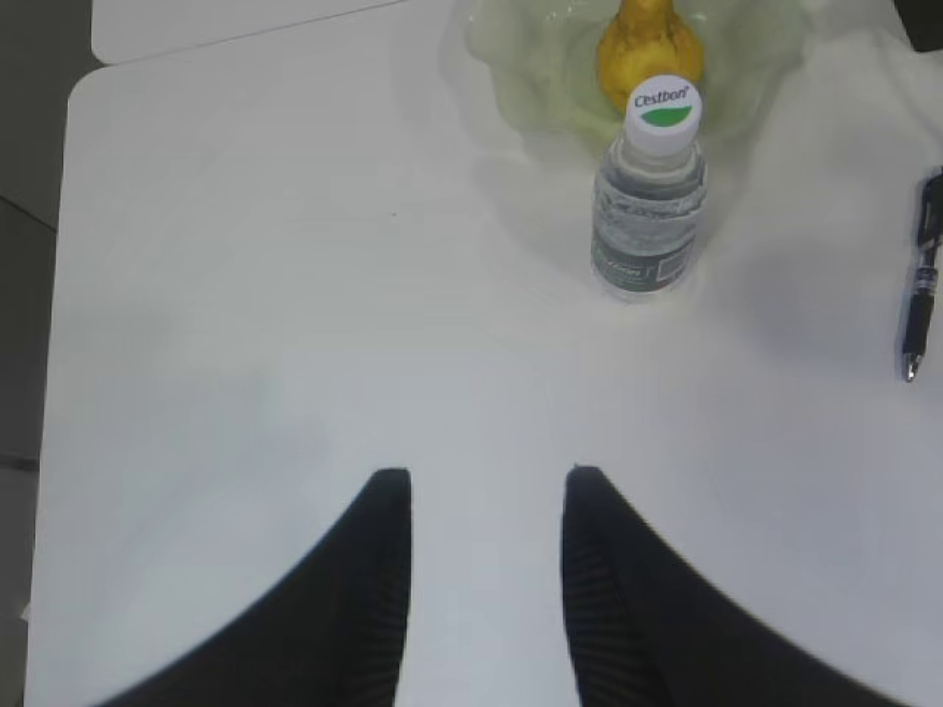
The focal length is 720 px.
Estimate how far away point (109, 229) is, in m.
0.558
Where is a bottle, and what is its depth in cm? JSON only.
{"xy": [650, 180], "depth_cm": 34.3}
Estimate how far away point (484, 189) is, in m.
0.516
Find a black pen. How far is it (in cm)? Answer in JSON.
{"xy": [931, 212], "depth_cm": 45.1}
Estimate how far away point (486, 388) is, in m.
0.467
